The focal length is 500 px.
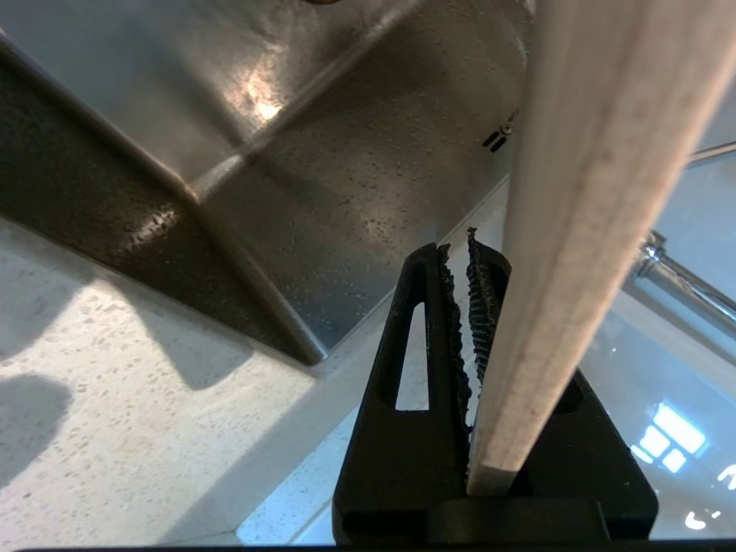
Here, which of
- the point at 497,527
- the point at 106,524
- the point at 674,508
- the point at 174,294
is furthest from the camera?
the point at 674,508

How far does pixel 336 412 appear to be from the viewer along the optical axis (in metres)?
0.429

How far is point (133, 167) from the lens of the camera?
385mm

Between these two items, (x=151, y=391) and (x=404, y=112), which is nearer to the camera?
(x=151, y=391)

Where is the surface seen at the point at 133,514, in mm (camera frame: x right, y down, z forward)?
(-138, 142, 305)

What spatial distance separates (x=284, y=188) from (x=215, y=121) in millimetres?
76

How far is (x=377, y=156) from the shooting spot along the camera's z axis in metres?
0.430

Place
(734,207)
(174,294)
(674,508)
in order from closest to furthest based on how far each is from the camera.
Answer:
(174,294), (674,508), (734,207)

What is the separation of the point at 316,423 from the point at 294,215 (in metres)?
0.175

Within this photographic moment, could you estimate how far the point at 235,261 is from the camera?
0.421 metres

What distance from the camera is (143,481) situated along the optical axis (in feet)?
0.950

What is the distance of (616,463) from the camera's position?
73 millimetres

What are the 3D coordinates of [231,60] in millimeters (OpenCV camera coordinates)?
(-104, -165, 393)

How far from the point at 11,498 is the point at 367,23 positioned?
428 millimetres

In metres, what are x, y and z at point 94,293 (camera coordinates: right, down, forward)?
(-0.099, 0.006, 0.189)

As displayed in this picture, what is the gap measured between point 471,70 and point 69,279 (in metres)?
0.373

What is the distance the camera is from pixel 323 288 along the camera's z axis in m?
0.403

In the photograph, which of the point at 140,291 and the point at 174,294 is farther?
the point at 174,294

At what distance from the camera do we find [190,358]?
0.248 metres

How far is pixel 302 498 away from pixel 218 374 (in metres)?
0.223

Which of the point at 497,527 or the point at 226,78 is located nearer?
the point at 497,527

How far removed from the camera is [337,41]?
0.447 metres

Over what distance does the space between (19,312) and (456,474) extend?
0.533 feet
